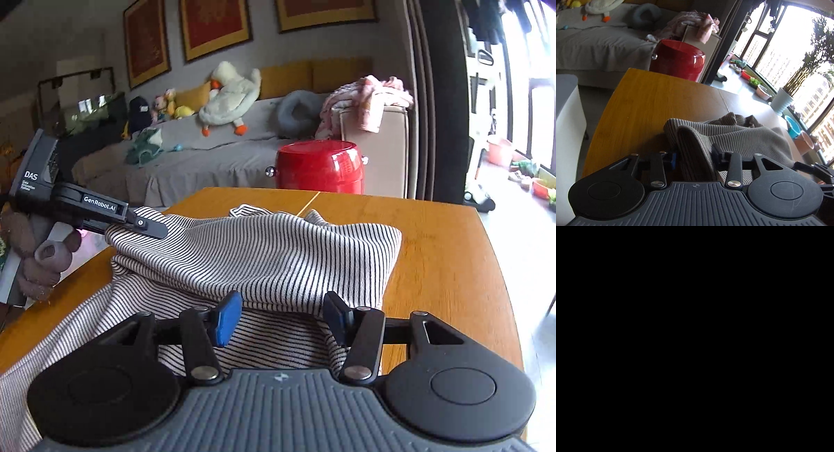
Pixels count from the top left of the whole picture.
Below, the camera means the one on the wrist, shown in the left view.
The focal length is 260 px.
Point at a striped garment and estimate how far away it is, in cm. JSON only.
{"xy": [264, 251], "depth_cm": 19.7}
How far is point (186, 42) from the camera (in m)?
1.71
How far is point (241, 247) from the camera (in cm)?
20.8
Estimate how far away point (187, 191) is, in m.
1.31
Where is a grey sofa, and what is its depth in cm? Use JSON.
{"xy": [209, 157], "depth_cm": 135.7}
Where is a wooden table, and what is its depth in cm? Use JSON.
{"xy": [452, 261], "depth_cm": 23.3}
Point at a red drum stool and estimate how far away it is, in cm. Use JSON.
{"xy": [320, 167], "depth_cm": 63.7}
